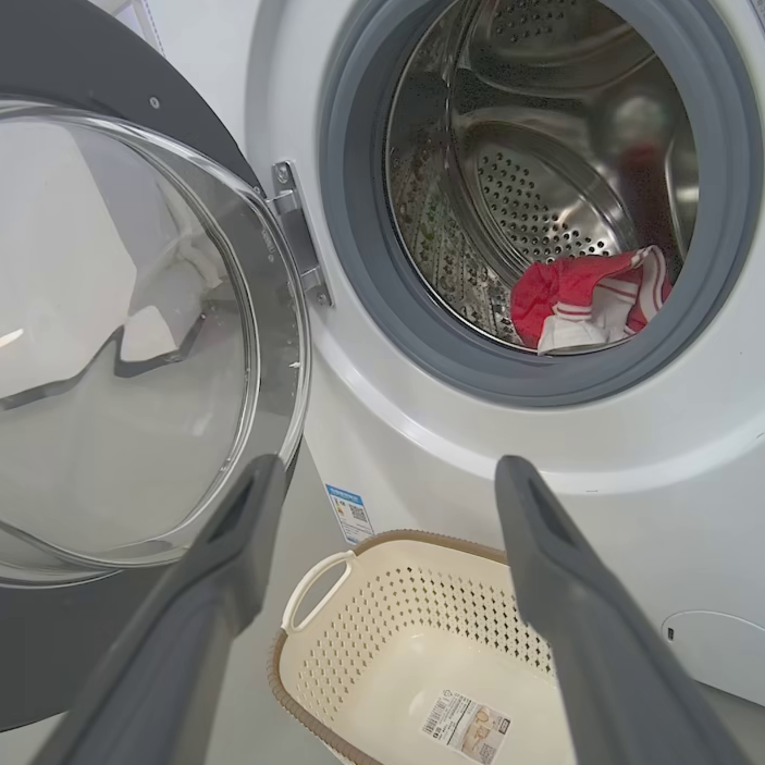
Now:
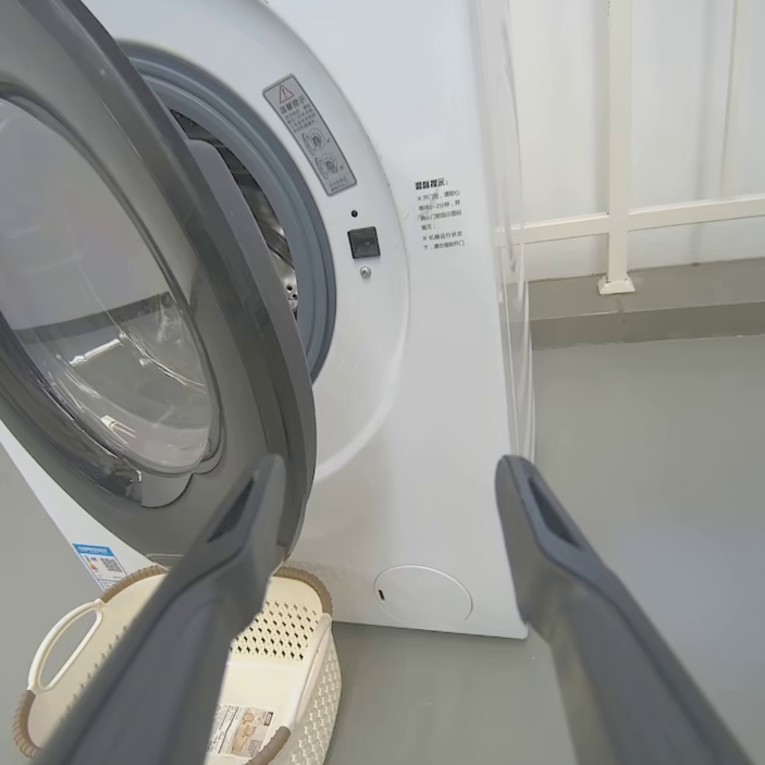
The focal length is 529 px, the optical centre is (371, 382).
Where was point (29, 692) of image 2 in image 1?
[283, 631]
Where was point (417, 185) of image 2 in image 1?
out of view
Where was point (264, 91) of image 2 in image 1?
out of view
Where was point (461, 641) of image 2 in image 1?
[762, 714]
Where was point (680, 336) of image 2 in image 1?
out of view
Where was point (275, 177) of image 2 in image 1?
[709, 83]
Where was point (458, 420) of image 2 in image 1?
out of view
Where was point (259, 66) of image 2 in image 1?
out of view
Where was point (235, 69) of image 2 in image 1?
out of view
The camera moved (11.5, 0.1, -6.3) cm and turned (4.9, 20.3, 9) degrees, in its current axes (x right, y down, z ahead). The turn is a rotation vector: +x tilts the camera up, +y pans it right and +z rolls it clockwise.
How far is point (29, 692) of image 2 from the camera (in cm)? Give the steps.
Match in image 1: (283, 631)
Lens distortion: too large to triangulate
Estimated depth: about 48.6 cm
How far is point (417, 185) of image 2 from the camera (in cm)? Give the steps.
Match in image 1: out of view, so can't triangulate
Estimated depth: about 34.1 cm
